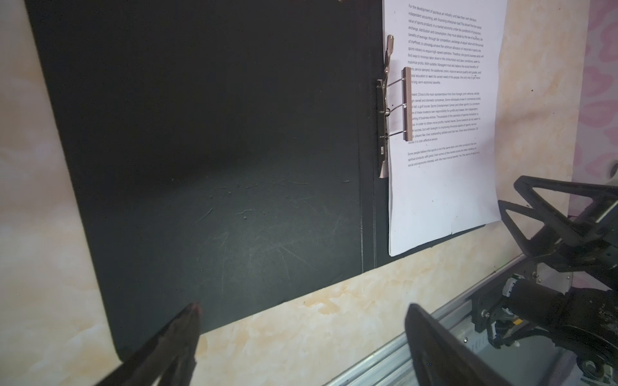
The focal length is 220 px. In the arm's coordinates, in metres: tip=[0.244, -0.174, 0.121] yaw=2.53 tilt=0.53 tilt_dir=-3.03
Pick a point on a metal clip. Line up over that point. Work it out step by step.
Metal clip: at (407, 116)
Spot straight below the gripper: (249, 239)
Error right in the image ~ 0.162 m
Error up in the image ~ 0.109 m
Image right, in the arm's axes = (cos(yaw), sin(yaw)) = (cos(2.53), sin(2.53)) = (-0.819, 0.574)
Image up, in the arm's axes = (-sin(yaw), cos(yaw)) = (-0.574, -0.819)
Move = error right * image right + error up * image up = 0.162 * (-0.819, 0.574) + 0.109 * (-0.574, -0.819) = (-0.195, 0.004) m
New position = tip + move = (0.244, -0.174) + (-0.195, 0.004) = (0.049, -0.170) m
Distance to move = sqrt((-0.195)**2 + 0.004**2) = 0.195 m
Lined up before moving (within 0.02 m)? 0.195 >= 0.02, so no
